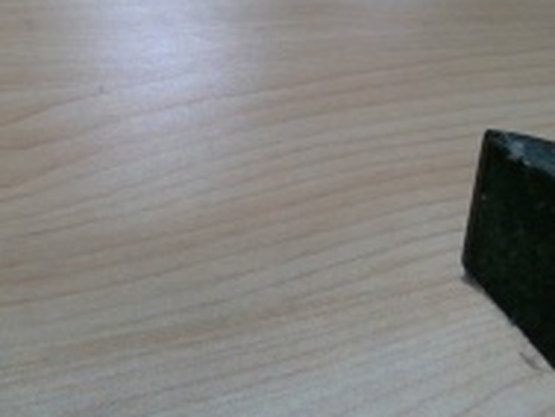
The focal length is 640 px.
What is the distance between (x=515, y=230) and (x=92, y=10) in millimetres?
171

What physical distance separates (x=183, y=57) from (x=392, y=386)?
121mm

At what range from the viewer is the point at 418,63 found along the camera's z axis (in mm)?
232

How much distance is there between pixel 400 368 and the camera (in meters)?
0.149

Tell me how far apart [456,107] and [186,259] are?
0.364 feet

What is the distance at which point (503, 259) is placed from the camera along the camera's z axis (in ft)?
0.340

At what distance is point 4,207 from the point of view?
0.501ft

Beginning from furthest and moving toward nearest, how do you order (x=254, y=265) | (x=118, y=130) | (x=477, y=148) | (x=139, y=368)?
1. (x=477, y=148)
2. (x=118, y=130)
3. (x=254, y=265)
4. (x=139, y=368)

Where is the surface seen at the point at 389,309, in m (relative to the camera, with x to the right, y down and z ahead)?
(0.025, 0.023, 0.159)

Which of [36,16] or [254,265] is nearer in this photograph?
[254,265]

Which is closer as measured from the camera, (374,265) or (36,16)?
(374,265)

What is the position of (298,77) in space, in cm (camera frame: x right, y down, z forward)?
(0.6, -4.3, 21.3)

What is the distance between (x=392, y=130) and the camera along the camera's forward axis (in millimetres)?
204

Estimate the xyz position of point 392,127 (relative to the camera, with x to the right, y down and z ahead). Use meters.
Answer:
(0.034, -0.025, 0.205)

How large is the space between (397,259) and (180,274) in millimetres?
55

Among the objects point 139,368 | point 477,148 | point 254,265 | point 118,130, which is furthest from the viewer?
point 477,148

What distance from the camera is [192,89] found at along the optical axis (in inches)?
7.82

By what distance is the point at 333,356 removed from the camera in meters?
0.147

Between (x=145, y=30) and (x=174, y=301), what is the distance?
0.360ft

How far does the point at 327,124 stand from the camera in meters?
0.200

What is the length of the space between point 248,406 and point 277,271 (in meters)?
0.035

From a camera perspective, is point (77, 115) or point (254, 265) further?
point (77, 115)

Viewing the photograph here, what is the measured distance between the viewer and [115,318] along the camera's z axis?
0.141 metres
